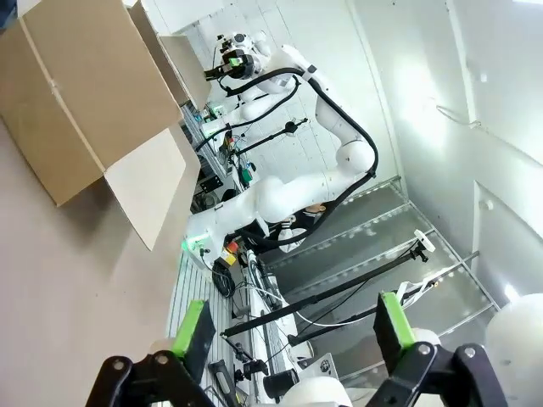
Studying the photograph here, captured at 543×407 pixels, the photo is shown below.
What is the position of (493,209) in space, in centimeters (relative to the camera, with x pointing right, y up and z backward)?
(215.1, 9.2, -254.5)

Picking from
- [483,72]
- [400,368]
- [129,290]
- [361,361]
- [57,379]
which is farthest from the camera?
[361,361]

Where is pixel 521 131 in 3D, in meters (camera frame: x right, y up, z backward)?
(1.923, 0.690, -1.815)

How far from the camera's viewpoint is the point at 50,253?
296 millimetres

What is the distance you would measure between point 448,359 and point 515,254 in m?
3.214

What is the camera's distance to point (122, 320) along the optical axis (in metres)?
0.374

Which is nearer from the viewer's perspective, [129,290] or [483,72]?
[129,290]

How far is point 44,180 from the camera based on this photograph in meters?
0.306

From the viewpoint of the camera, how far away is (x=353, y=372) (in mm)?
2606

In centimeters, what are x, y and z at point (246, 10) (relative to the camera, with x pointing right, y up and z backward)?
(-28.9, 191.3, -235.9)

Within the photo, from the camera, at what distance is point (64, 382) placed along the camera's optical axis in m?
0.245

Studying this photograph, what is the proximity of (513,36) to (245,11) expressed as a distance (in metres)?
2.277

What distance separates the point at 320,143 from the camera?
121.53 inches

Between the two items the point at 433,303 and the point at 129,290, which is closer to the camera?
the point at 129,290

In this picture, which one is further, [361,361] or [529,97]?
[361,361]

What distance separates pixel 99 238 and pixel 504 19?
2.644 metres

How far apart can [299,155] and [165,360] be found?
310.0cm

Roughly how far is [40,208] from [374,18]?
3.351 m

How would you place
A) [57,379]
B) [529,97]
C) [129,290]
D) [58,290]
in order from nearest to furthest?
[57,379], [58,290], [129,290], [529,97]

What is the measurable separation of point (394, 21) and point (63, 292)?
3.532m

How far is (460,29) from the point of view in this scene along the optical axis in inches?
77.46

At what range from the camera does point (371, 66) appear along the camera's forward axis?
118.03 inches

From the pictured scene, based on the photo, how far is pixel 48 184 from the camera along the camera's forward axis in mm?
310
